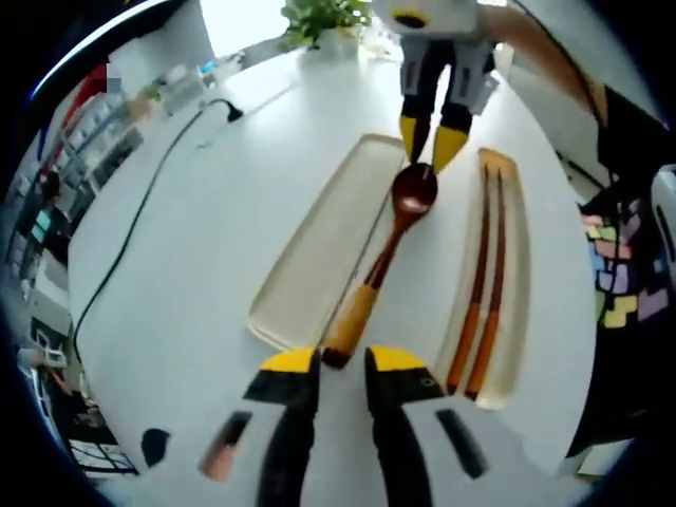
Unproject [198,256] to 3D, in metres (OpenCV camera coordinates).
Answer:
(-0.137, 0.004, 0.175)

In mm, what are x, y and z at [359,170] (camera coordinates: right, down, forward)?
(15, -79, 207)

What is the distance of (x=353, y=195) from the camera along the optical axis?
19.0cm

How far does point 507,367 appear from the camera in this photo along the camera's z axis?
10.4 cm

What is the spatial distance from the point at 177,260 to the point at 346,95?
1.207 ft

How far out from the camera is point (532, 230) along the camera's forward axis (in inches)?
6.10

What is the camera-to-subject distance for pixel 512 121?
0.273 metres

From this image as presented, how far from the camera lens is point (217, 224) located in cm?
19.2

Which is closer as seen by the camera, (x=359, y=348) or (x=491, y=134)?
(x=359, y=348)

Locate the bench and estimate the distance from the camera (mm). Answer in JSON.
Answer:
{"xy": [210, 211], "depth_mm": 203}

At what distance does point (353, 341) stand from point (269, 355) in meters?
0.056

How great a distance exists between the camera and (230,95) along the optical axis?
0.468 metres

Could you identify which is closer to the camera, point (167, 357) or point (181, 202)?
point (167, 357)

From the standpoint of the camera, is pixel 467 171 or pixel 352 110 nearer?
pixel 467 171

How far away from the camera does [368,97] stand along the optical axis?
1.031 ft

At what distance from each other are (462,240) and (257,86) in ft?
2.160

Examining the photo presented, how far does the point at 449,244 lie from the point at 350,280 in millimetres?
81

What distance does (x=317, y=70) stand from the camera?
480 mm
